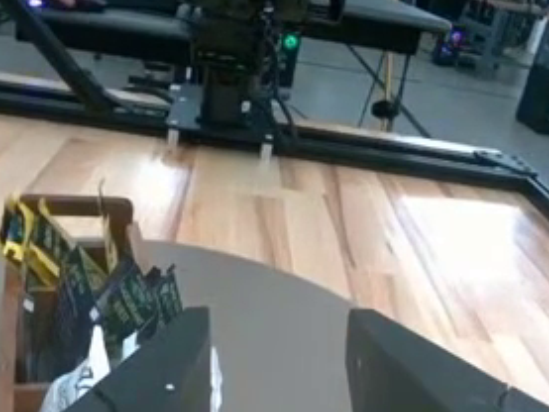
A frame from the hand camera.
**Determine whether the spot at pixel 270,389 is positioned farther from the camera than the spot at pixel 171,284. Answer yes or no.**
Yes

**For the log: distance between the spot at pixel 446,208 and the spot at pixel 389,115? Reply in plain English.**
A straight line from the spot at pixel 446,208 to the spot at pixel 389,115 would be 0.772 m long.

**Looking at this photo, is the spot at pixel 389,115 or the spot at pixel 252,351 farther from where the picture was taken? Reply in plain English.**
Of the two, the spot at pixel 389,115 and the spot at pixel 252,351, the farther is the spot at pixel 389,115.

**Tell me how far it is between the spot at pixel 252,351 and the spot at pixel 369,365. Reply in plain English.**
The distance of the spot at pixel 252,351 from the spot at pixel 369,365 is about 0.301 m.

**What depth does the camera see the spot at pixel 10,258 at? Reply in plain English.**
In camera coordinates, the spot at pixel 10,258 has a depth of 0.315 m.

